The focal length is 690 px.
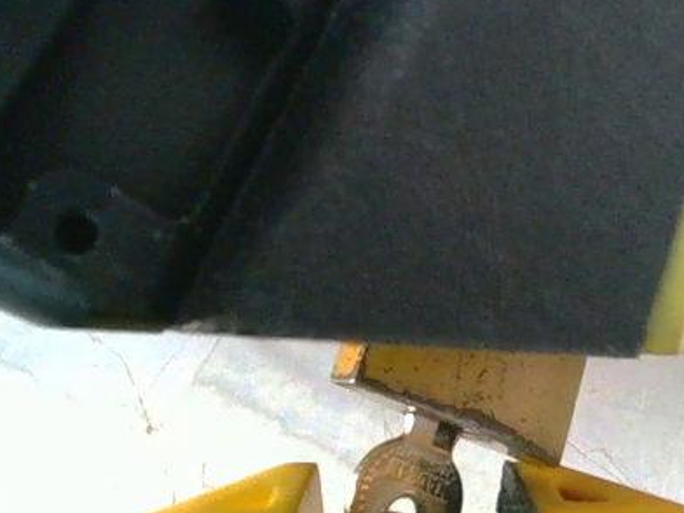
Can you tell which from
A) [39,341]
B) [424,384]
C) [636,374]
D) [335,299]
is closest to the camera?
[335,299]

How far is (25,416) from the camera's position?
196 mm

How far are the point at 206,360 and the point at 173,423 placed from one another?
1.9 centimetres

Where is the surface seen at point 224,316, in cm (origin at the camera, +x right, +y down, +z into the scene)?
(-0.7, 0.4, 4.2)

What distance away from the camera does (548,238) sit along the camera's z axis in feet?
0.16

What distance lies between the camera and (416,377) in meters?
0.07

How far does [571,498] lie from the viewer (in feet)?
0.25

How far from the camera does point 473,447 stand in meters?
0.17

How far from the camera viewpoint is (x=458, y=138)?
4.6 centimetres

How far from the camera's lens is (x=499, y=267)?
0.05 m

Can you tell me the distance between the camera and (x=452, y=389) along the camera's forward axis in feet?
0.24

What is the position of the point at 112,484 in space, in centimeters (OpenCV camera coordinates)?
(-5.8, 5.8, 18.2)

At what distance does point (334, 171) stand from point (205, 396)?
0.16 meters

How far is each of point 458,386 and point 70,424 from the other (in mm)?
150

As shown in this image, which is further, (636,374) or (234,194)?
(636,374)

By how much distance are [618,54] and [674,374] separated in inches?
5.93

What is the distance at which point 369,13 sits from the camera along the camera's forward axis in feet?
0.16

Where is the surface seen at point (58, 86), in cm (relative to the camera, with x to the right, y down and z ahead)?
(-1.7, -1.0, 4.2)

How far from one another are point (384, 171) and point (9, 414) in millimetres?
185

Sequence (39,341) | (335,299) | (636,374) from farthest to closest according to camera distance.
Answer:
(39,341), (636,374), (335,299)

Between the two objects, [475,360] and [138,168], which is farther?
[475,360]

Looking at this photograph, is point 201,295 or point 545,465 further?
point 545,465
